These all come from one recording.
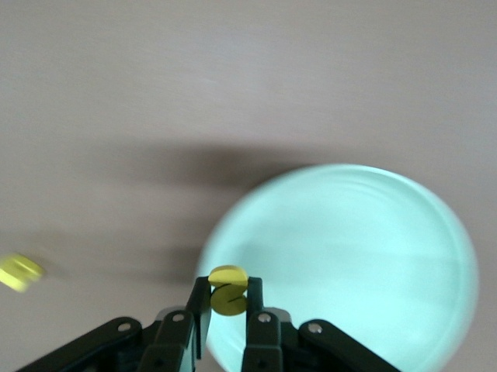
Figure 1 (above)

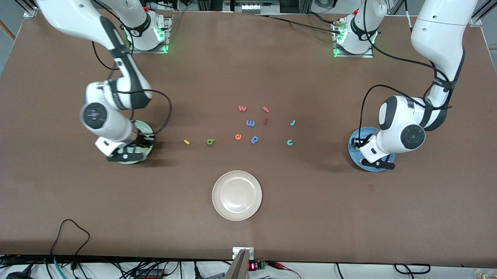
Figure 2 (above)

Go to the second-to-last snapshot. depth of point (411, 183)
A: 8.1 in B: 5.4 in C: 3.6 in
A
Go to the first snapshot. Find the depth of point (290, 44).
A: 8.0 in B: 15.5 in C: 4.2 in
A
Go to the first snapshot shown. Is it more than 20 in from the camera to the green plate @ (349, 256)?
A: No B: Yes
A
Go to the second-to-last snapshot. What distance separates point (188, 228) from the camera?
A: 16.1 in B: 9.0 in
B
